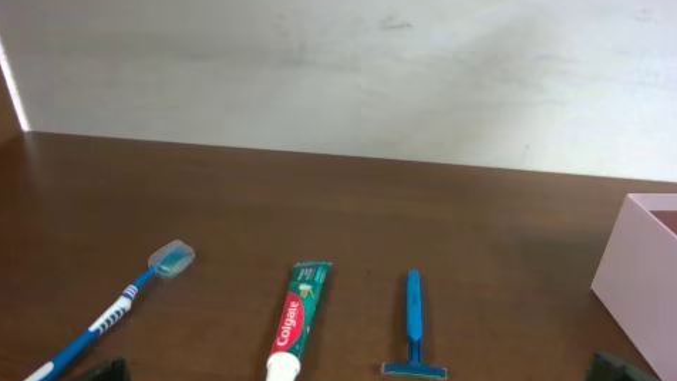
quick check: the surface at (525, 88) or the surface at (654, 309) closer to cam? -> It looks like the surface at (654, 309) is nearer.
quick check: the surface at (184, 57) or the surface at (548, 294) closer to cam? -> It looks like the surface at (548, 294) is nearer.
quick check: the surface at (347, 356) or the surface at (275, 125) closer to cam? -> It looks like the surface at (347, 356) is nearer.
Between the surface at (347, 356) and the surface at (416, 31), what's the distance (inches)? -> My estimate is 15.4 inches.
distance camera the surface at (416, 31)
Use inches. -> About 21.7 inches from the camera.
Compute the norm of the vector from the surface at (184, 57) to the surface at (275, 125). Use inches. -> My estimate is 5.5 inches.
